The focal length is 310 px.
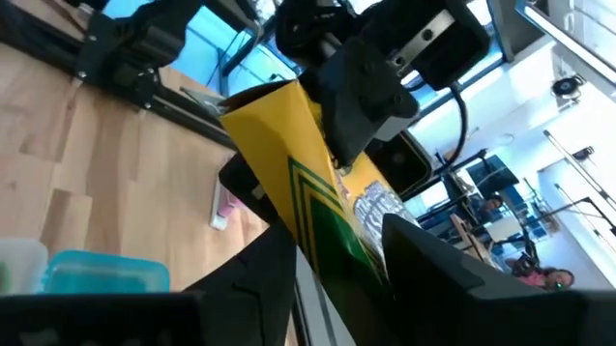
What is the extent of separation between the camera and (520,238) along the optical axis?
3739 millimetres

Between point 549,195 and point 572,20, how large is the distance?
2.390 metres

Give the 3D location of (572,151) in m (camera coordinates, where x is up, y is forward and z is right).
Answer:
(0.311, 4.365, 3.769)

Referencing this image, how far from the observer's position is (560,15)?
4.173m

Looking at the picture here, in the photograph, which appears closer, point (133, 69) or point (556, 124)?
point (133, 69)

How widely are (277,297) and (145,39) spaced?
54.0 cm

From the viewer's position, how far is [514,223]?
11.973ft

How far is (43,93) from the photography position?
0.475 m

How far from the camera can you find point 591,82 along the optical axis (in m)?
4.035

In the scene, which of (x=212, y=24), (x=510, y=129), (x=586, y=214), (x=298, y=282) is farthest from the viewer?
(x=510, y=129)

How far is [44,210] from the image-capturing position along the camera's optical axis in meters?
0.389

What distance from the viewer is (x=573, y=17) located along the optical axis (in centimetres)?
408.4

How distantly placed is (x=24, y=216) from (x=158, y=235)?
0.539 feet

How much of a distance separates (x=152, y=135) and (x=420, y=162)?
52.4 centimetres

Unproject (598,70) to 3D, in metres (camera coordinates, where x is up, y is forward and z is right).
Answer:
(1.303, 3.872, 3.668)

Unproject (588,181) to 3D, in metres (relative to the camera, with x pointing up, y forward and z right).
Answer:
(-0.114, 4.210, 3.866)

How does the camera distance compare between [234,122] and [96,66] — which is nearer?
[234,122]

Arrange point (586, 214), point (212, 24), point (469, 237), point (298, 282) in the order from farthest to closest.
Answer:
point (586, 214) > point (469, 237) > point (212, 24) > point (298, 282)

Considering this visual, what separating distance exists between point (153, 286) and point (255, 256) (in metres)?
0.429

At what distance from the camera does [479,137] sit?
4942 millimetres

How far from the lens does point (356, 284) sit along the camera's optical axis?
0.086m

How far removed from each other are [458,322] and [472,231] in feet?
14.158

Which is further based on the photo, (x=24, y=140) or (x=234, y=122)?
(x=24, y=140)
